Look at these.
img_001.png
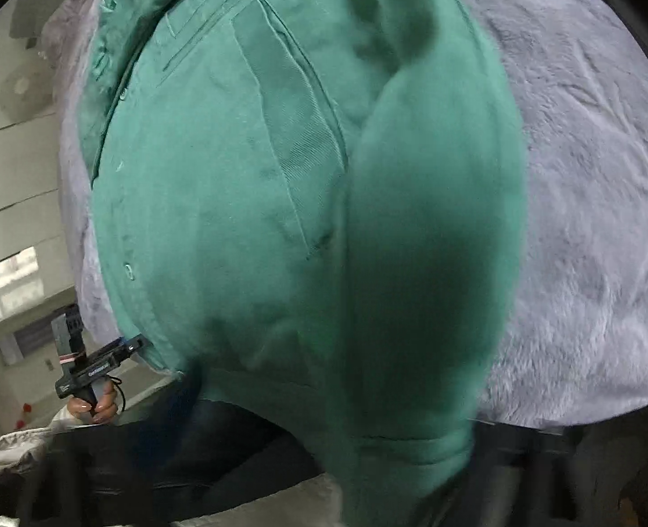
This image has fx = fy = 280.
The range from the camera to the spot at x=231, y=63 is 109 mm.
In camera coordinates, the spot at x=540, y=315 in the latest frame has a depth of 82 mm.
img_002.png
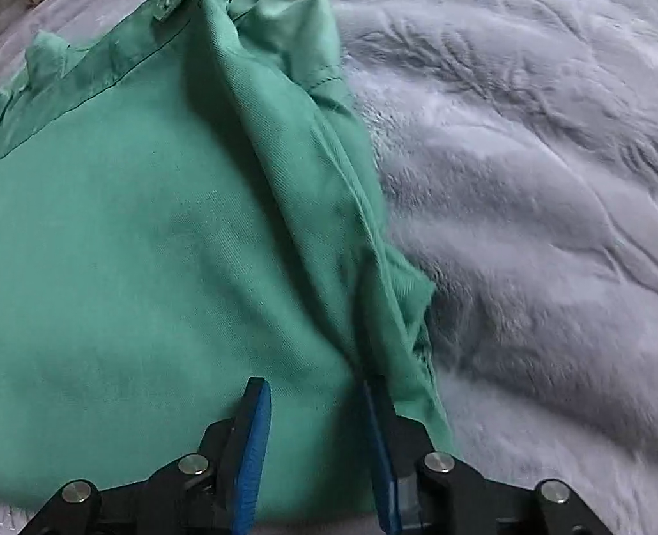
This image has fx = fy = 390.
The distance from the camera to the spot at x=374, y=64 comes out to 170 mm.
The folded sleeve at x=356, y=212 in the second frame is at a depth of 120 mm.
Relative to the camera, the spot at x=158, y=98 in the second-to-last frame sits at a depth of 152 mm.
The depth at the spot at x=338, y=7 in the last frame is 194 mm.
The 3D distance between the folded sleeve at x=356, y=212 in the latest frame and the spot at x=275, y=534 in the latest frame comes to 112 mm.
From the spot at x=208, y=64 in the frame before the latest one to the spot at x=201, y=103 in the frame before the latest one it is 27 mm.
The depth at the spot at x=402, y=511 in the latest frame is 66 mm.
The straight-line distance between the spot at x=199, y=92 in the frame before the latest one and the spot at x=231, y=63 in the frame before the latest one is 30 mm.
